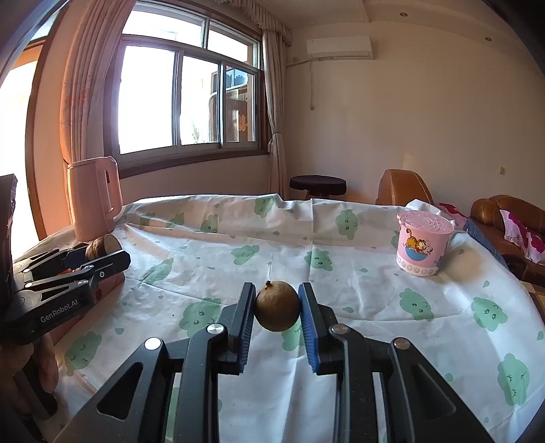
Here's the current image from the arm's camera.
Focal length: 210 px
1. Give an estimate of the distance between the small round brown fruit at pixel (277, 305) and the spot at (379, 141).
1) 95.9 inches
2) 46.0 inches
1) 95.9 inches
2. How far off is the small round brown fruit at pixel (277, 305) from whoever took this picture?
1) 7.0 inches
2) 4.0 inches
3) 21.5 inches
4) 12.3 inches
2) 4.0 inches
3. The spot at (262, 138) is how far from the camera?
1) 136.0 inches
2) 87.6 inches
2) 87.6 inches
4. What's the range from the camera to the spot at (252, 368)?
1) 6.2 inches
2) 3.3 inches
3) 11.7 inches
4) 22.1 inches
1) 6.2 inches
